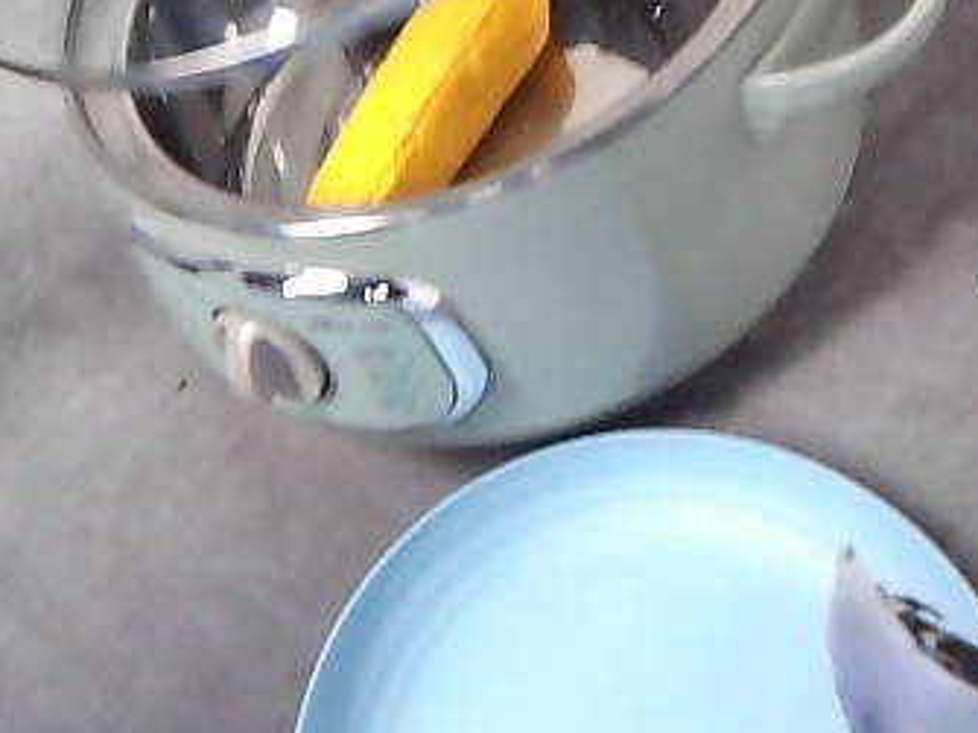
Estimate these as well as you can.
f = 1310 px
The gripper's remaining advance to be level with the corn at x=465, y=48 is 33.0 cm.
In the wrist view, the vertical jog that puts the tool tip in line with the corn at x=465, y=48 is 1.2 cm up.
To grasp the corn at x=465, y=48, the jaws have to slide right.
